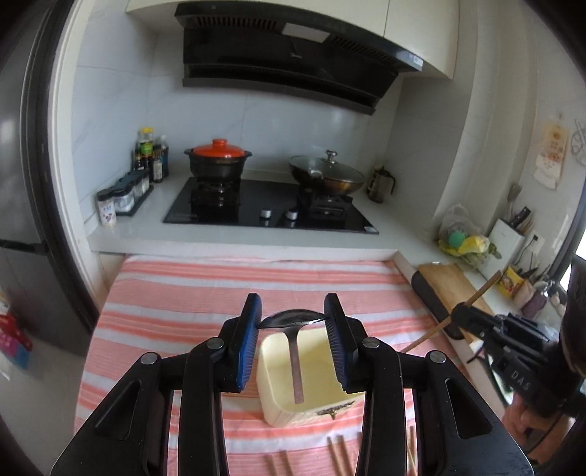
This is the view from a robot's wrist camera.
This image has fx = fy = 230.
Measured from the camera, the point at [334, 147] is 1082 mm away.
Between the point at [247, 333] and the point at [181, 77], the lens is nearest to the point at [247, 333].
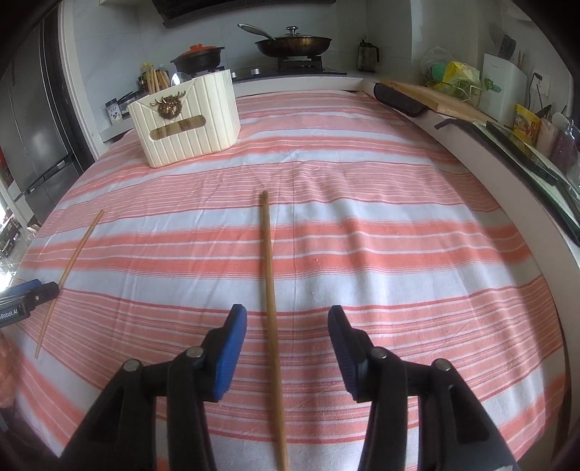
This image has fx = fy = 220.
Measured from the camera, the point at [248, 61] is 876 mm away.
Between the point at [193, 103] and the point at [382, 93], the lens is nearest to the point at [193, 103].
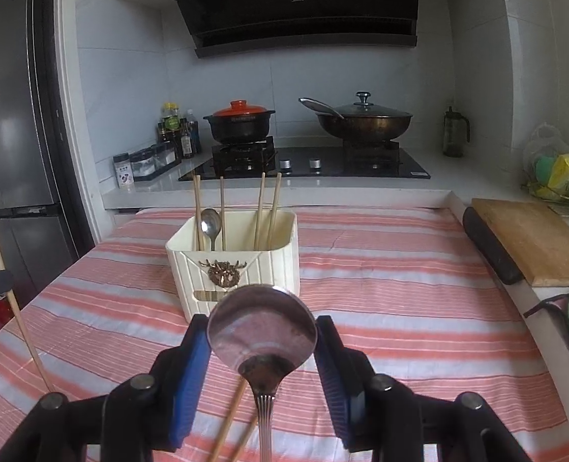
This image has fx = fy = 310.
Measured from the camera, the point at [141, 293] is 490 mm away.
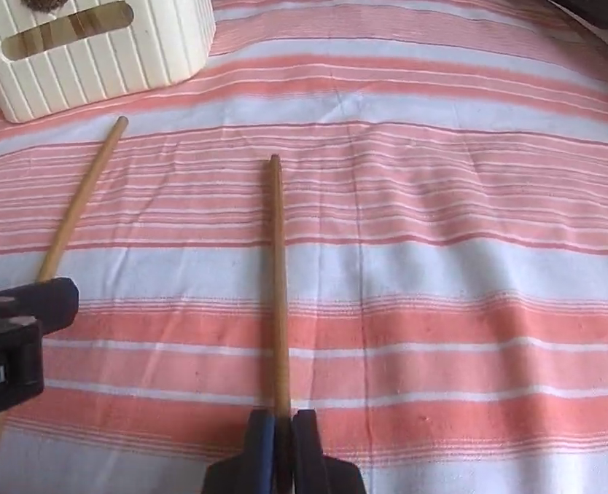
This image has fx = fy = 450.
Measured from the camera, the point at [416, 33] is 308 mm away.
